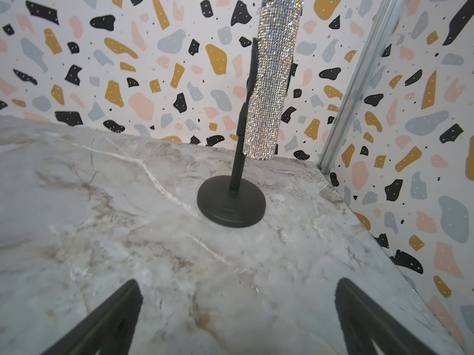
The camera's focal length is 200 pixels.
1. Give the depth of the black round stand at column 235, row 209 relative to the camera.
297 mm.
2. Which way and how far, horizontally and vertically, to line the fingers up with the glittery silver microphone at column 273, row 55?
Right 37 mm and up 97 mm.
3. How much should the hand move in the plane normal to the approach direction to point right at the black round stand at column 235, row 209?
Left 1 mm and down 89 mm.
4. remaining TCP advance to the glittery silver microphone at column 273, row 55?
159 mm.
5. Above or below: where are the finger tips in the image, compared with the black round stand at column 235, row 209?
Below.
